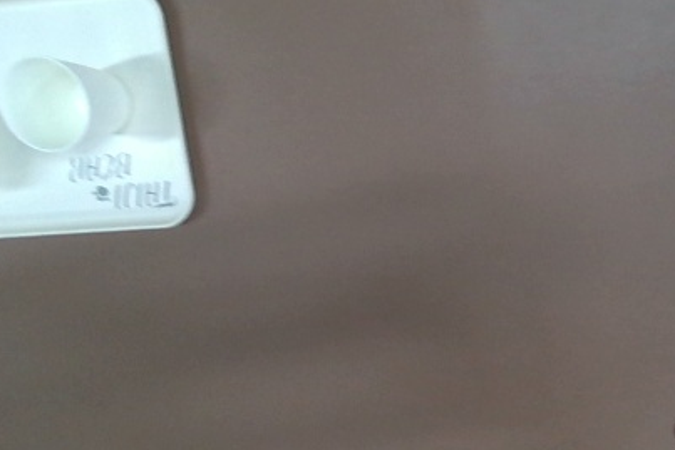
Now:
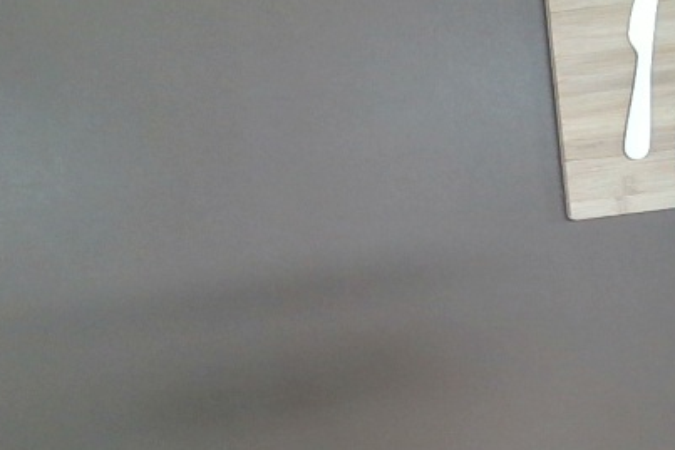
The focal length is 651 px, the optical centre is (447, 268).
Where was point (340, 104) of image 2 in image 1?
[597, 20]
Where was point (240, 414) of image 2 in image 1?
[482, 351]
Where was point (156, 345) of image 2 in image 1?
[398, 283]
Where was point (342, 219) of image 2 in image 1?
[595, 148]
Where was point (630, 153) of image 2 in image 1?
out of view
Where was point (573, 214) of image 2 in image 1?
out of view
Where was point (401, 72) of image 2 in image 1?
out of view
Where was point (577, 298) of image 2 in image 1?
out of view
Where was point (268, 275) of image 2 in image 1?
[514, 209]
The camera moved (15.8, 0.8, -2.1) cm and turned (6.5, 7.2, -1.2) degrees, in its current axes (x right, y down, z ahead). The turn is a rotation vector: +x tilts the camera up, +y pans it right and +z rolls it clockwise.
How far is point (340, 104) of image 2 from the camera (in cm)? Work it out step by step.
Match in image 1: (597, 20)
Lens distortion: small
Corrected for the turn = (597, 20) rotated by (-6.5, -7.2, 1.2) degrees = (513, 108)
Shift in x = 513 - 340 = 173 px
Pixels from centre = 513 - 447 = 66 px
Depth = (focal length * move right - pixels from centre * move ahead) / shift = (651 * 15.8 - 66 * (-2.1)) / 173 = (10285.8 - (-138.6)) / 173 = 10424.4 / 173 = 60.3 cm
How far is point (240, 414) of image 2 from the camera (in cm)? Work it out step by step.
Match in image 1: (482, 351)
Lens distortion: small
Corrected for the turn = (482, 351) rotated by (-6.5, -7.2, 1.2) degrees = (397, 428)
Shift in x = 397 - 240 = 157 px
Pixels from centre = 397 - 447 = -50 px
Depth = (focal length * move right - pixels from centre * move ahead) / shift = (651 * 15.8 - (-50) * (-2.1)) / 157 = (10285.8 - 105) / 157 = 10180.8 / 157 = 64.8 cm
